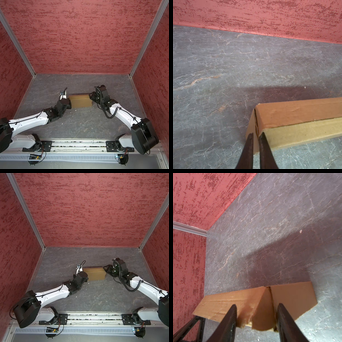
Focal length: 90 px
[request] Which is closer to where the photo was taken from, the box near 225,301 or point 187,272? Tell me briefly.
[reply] The box near 225,301, it seems.
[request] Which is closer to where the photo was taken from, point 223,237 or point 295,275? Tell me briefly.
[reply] Point 295,275, it seems.
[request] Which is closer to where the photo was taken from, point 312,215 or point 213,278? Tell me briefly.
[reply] Point 312,215, it seems.
